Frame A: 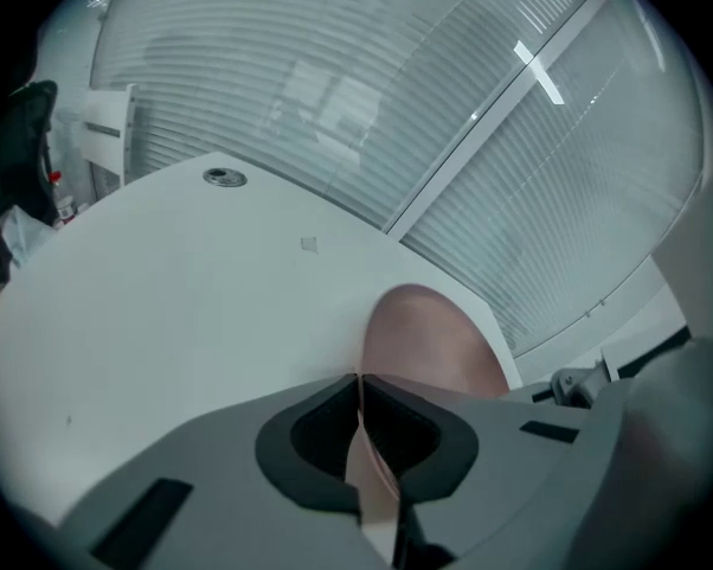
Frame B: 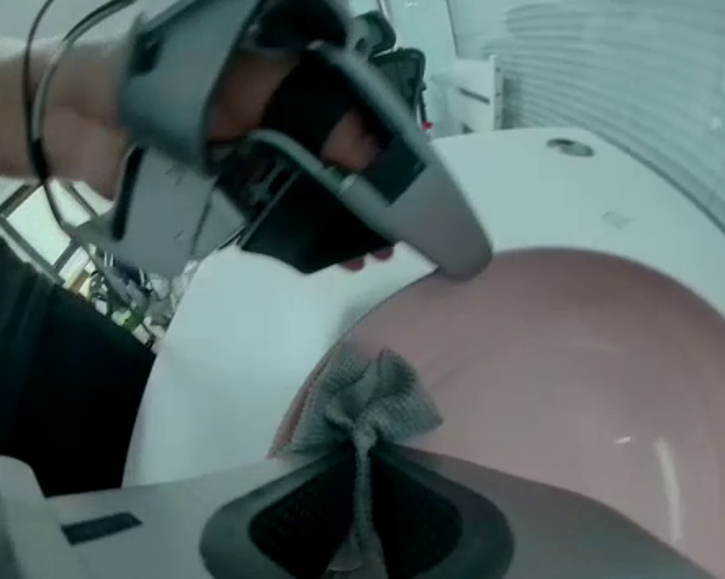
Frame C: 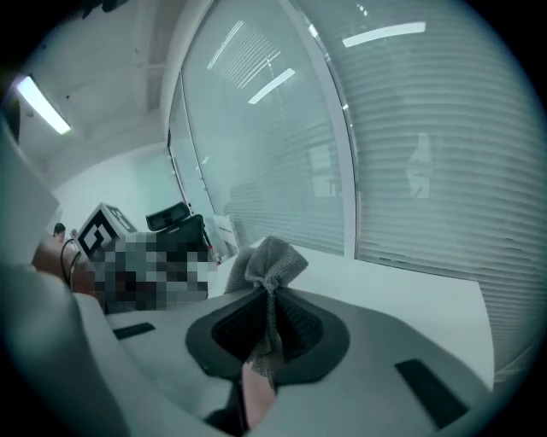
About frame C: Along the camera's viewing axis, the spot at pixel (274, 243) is 10.9 centimetres out.
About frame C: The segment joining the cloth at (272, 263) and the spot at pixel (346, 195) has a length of 28.2 centimetres.
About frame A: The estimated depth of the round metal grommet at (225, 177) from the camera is 20.6 centimetres.
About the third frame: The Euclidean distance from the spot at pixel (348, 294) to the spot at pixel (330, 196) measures 25.8 centimetres.
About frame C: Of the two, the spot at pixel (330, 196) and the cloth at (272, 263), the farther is the spot at pixel (330, 196).
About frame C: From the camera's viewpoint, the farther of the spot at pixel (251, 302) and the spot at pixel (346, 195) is the spot at pixel (346, 195).
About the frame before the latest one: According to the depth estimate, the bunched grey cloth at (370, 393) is 9.7 centimetres from the camera.
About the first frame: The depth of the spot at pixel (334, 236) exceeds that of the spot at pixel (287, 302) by 10.3 centimetres.
